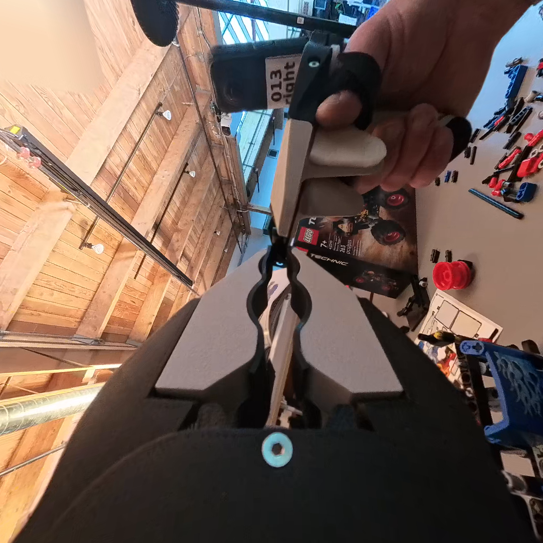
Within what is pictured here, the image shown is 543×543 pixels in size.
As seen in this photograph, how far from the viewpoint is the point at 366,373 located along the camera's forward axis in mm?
66

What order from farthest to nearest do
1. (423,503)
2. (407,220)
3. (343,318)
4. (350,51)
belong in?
(407,220) → (350,51) → (343,318) → (423,503)

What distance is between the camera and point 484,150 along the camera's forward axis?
28.4 cm

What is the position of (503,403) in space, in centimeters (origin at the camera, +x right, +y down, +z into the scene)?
(10.4, 5.9, 10.7)

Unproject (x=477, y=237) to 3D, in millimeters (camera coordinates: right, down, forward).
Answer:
(219, -35, 257)

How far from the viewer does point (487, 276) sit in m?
0.23

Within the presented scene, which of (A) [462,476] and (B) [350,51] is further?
(B) [350,51]

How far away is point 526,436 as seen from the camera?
0.11 m

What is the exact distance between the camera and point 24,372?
161.1 centimetres

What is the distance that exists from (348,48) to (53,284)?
3.68m

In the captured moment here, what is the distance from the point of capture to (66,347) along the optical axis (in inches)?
105.08

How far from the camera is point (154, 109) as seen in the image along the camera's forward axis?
375.0 centimetres

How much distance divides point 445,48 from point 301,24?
1467mm

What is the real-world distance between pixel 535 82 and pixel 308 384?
1.200 ft

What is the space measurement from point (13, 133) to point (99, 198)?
821 mm

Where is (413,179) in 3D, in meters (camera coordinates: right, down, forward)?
(0.105, -0.068, 0.182)

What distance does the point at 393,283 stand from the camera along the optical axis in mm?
386

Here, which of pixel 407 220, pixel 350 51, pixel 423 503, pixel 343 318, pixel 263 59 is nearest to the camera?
pixel 423 503

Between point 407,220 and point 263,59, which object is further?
point 407,220

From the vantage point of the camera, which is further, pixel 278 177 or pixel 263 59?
pixel 263 59

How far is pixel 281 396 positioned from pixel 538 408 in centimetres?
30.8

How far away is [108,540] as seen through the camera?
0.04 metres

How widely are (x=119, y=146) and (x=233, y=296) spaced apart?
4.06 metres
